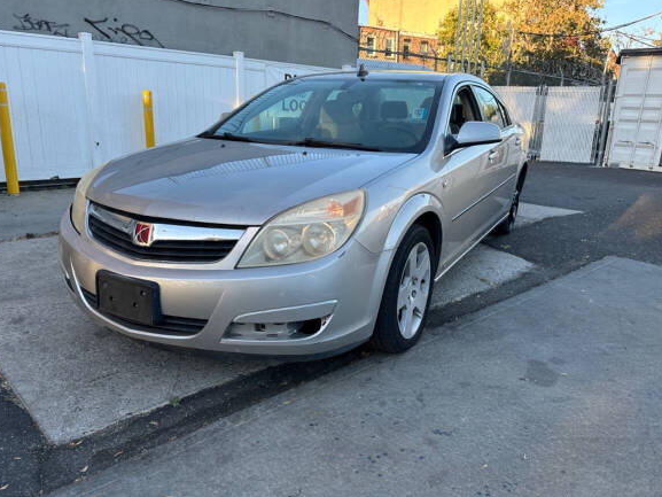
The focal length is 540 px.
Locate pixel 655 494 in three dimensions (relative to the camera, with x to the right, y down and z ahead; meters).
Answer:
(1.23, 0.93, 2.04)

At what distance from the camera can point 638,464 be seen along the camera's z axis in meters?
2.21

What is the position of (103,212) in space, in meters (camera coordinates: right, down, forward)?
(-1.12, -0.17, 2.66)

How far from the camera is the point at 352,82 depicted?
397 centimetres

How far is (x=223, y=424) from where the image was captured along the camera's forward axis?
7.88ft

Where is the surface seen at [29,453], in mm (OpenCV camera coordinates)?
(-1221, 831, 2187)

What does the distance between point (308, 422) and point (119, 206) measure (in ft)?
4.39

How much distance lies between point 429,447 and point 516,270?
282cm

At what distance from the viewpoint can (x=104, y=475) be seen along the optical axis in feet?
6.80

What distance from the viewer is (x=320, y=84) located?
407 centimetres

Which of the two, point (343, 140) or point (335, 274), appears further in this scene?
point (343, 140)

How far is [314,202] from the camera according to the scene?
8.00 feet

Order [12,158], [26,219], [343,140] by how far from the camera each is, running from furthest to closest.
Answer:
[12,158], [26,219], [343,140]

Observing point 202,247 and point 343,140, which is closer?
point 202,247

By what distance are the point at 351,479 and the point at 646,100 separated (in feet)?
44.6

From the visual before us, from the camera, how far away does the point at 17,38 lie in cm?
725

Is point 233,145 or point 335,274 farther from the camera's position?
point 233,145

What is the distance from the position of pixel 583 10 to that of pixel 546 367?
27.9 m

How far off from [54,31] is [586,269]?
877 centimetres

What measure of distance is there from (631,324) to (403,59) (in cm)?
3129

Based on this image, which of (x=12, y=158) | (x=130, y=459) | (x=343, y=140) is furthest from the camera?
(x=12, y=158)

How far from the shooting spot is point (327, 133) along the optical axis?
11.5 feet

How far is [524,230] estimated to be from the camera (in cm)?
622
